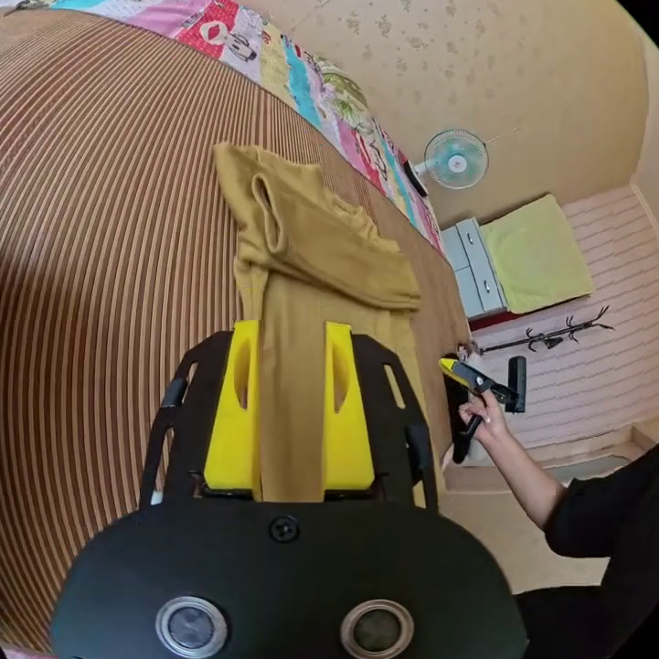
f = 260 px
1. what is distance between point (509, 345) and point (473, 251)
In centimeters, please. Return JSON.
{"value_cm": 86.3}
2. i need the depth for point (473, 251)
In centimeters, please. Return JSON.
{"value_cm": 192.1}
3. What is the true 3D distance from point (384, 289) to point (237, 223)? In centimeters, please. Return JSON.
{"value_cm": 29.2}
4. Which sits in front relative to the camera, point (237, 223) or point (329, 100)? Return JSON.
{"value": "point (237, 223)"}
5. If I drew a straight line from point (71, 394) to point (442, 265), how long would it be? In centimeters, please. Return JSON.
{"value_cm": 124.3}
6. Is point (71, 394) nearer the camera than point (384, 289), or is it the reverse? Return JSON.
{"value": "point (71, 394)"}
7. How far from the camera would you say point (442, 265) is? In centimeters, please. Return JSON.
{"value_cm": 109.5}
